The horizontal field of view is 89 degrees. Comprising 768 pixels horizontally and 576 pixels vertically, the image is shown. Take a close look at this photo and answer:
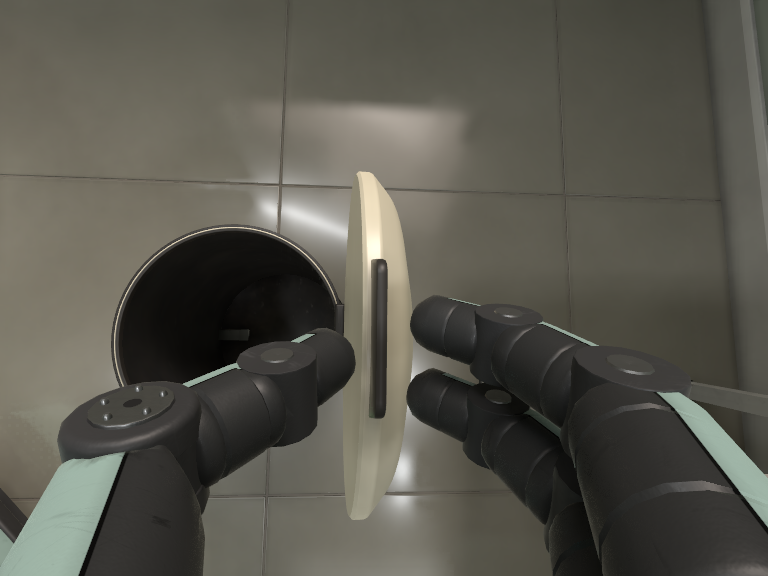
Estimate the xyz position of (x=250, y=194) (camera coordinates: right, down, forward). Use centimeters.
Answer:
(-27.2, -19.0, 79.9)

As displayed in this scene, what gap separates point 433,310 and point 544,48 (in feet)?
3.249

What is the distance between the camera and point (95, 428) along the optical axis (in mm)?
81

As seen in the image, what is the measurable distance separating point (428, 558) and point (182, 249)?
2.289 feet

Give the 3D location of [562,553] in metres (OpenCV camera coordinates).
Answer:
(0.038, 0.057, 0.084)

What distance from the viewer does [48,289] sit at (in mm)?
751

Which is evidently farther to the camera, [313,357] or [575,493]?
[313,357]

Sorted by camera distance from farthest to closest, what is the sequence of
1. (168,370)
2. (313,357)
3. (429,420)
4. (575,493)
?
(168,370), (429,420), (313,357), (575,493)

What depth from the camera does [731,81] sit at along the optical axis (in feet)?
2.790

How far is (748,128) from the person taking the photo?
81.1 cm

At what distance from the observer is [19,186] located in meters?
0.770

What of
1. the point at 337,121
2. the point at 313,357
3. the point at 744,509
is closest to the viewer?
the point at 744,509

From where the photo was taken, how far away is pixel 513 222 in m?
0.831

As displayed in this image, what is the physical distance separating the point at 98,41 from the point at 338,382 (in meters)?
1.047

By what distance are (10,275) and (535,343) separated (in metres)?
0.991

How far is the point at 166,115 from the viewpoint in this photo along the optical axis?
808mm

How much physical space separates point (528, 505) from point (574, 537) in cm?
2.5

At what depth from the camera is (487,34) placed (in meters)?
0.881

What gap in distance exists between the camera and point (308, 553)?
0.726 m

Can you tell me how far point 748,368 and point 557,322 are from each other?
39.7cm

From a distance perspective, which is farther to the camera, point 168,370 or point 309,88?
point 309,88

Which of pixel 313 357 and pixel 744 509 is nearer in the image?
pixel 744 509

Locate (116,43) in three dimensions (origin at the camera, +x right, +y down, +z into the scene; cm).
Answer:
(-55.7, -51.0, 81.9)
